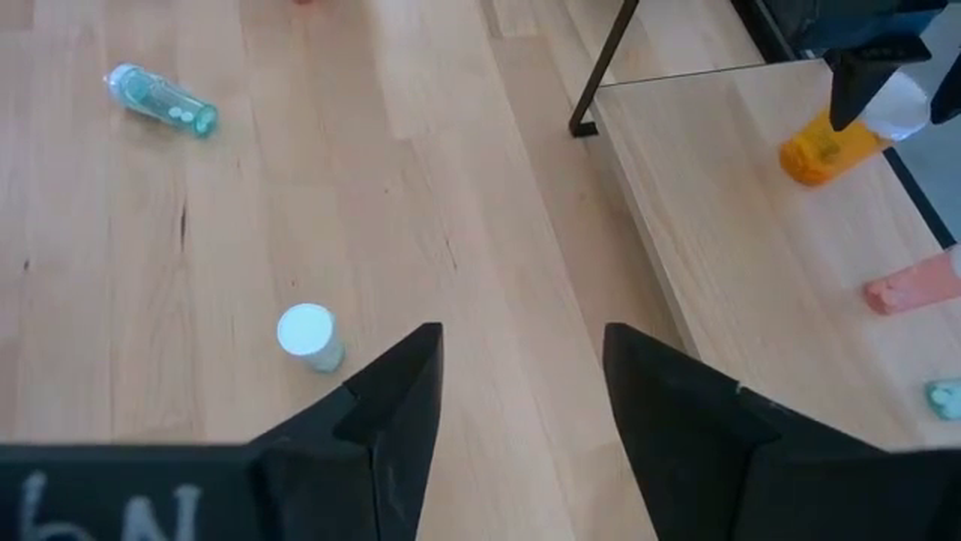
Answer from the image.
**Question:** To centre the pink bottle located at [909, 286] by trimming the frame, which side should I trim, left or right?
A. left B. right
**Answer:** A. left

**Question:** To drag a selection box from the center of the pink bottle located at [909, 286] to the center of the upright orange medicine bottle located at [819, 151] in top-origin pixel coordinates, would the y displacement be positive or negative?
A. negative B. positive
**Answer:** A. negative

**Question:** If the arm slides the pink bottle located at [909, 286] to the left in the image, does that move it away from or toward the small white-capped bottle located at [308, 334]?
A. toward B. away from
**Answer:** A. toward

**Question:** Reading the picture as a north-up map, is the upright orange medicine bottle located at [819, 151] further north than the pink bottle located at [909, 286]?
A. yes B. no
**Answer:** A. yes

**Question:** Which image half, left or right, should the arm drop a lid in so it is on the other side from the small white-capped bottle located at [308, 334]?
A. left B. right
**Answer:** B. right

